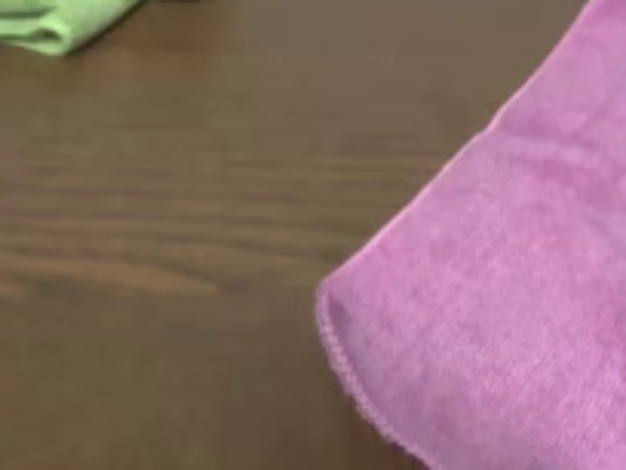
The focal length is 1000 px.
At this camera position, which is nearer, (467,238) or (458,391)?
(458,391)

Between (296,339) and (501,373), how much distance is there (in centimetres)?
6.5

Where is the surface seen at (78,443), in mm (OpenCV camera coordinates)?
(-65, 58, 290)

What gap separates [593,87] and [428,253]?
0.415ft

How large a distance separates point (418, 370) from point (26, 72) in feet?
0.740

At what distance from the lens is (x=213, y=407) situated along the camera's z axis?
297mm

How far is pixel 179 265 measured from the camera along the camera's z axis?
1.118 feet

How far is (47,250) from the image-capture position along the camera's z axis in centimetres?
34.8

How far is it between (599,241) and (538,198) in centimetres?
2.9

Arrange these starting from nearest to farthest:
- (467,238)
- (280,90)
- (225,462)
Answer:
(225,462)
(467,238)
(280,90)

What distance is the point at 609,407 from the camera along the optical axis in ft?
0.946

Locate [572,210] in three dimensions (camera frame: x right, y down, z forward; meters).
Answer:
(0.094, -0.009, 0.351)

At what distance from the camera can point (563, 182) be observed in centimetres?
36.2

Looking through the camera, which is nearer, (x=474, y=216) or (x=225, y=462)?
(x=225, y=462)

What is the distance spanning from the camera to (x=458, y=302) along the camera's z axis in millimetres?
318

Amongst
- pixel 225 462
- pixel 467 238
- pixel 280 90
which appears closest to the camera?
pixel 225 462

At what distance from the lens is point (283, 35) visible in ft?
1.462

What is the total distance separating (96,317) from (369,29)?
19.6 centimetres

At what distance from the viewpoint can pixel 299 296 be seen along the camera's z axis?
1.076ft

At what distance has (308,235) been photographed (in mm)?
349

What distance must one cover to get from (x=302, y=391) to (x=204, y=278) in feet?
0.192

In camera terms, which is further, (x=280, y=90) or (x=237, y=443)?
(x=280, y=90)

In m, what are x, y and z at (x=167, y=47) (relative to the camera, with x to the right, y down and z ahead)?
(-0.062, -0.081, 0.440)
